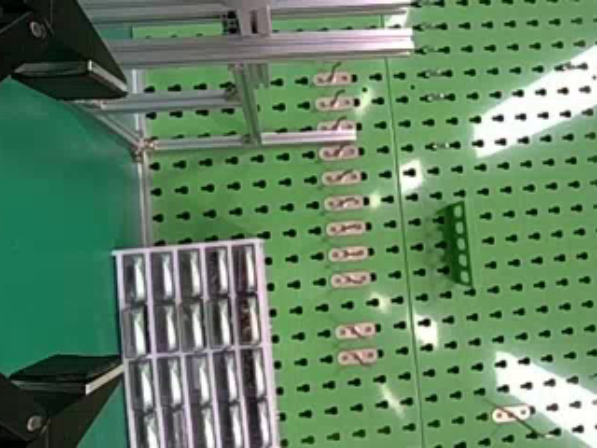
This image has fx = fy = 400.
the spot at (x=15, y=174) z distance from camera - 422 millimetres.
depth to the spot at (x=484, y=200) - 805 millimetres.
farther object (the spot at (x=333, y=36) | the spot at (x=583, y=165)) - The spot at (x=583, y=165).
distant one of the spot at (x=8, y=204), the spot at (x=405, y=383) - The spot at (x=405, y=383).
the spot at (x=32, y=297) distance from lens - 431 millimetres.
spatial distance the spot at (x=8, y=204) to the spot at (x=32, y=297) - 101 millimetres.
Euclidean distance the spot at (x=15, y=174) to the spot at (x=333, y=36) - 354 millimetres.
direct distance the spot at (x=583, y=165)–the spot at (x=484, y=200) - 232 millimetres.
